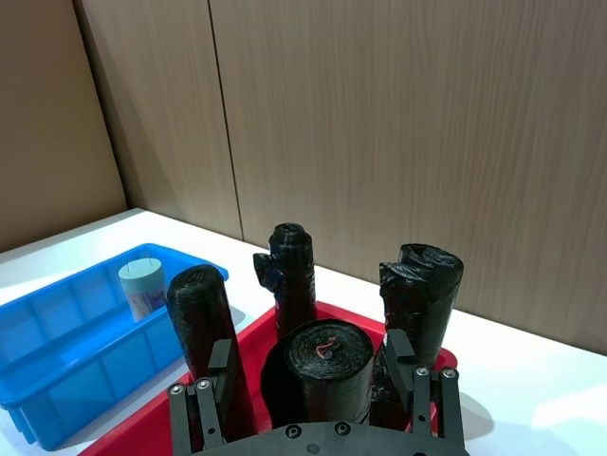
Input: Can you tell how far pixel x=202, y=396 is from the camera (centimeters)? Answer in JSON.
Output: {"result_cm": 13.1}
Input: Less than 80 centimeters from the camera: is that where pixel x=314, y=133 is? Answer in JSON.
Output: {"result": true}
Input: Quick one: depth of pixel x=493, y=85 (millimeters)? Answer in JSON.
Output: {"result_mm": 366}
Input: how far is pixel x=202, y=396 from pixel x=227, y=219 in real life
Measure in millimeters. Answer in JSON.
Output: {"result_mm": 606}
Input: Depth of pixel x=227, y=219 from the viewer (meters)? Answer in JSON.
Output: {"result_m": 0.722}
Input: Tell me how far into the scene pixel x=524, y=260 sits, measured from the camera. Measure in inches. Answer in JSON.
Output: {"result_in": 16.0}
